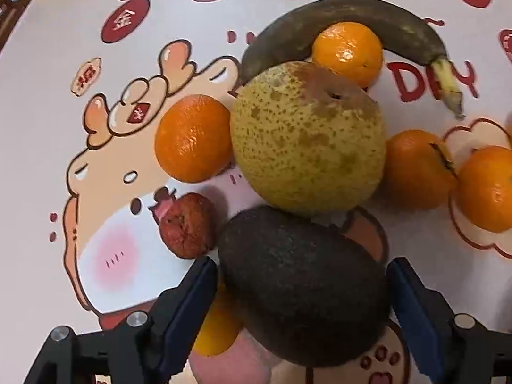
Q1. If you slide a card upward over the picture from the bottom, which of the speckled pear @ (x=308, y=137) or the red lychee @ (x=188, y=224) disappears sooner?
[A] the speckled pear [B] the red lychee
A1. [B]

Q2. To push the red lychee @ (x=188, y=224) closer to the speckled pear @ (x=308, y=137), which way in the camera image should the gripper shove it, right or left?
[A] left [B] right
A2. [B]

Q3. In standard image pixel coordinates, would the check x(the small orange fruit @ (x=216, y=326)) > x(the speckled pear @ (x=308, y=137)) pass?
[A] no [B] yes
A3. [A]

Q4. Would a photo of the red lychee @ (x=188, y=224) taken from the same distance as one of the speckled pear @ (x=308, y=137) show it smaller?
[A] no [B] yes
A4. [B]

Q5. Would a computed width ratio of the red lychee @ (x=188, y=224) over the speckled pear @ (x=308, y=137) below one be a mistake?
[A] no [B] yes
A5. [A]

